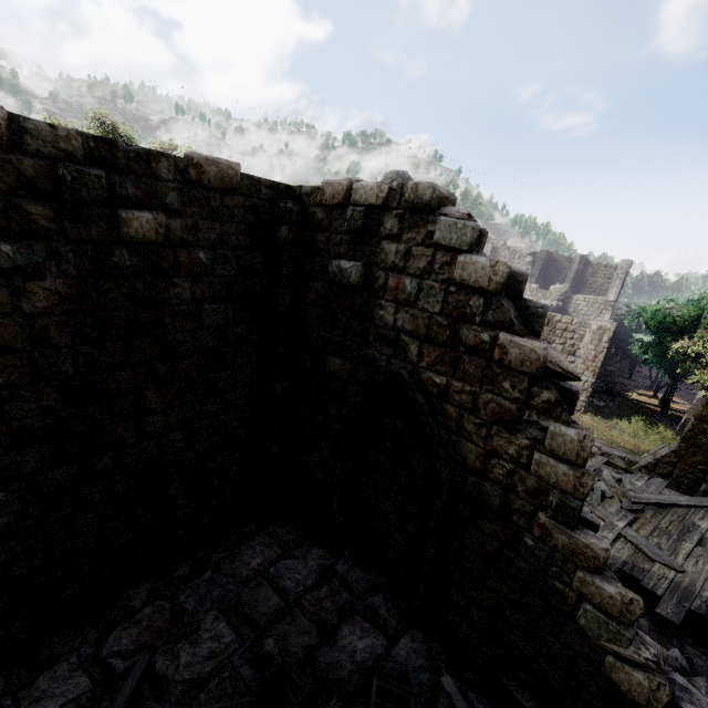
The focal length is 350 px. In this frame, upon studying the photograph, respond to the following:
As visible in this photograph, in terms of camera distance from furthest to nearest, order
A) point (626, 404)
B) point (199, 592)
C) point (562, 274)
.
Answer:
point (562, 274), point (626, 404), point (199, 592)

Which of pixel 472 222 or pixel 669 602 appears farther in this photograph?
pixel 669 602

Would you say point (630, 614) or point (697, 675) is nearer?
point (630, 614)

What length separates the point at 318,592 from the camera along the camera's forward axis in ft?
21.0

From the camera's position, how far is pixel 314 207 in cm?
613

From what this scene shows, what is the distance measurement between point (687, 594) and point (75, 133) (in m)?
12.8

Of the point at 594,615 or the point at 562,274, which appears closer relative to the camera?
the point at 594,615

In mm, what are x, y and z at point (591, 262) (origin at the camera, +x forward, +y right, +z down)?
(45781, 30688, -11803)

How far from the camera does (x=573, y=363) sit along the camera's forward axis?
75.8ft

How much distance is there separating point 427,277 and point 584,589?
4487 mm

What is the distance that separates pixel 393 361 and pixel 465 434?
151 centimetres

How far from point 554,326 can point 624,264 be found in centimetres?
2981

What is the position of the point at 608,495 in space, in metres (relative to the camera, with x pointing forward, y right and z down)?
(10.15, 7.31, 4.04)

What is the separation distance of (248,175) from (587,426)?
22578 millimetres

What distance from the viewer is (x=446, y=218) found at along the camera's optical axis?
188 inches

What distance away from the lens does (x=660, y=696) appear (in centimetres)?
403

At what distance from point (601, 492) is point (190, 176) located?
502 inches

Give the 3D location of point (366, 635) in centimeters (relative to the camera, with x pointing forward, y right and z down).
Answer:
(583, 21, 464)

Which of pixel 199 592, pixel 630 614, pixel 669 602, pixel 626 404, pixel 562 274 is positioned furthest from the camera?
pixel 562 274

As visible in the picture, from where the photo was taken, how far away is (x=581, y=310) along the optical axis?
129ft

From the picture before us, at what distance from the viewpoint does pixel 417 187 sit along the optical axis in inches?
193

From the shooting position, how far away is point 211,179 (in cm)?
506

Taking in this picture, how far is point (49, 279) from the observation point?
400 centimetres
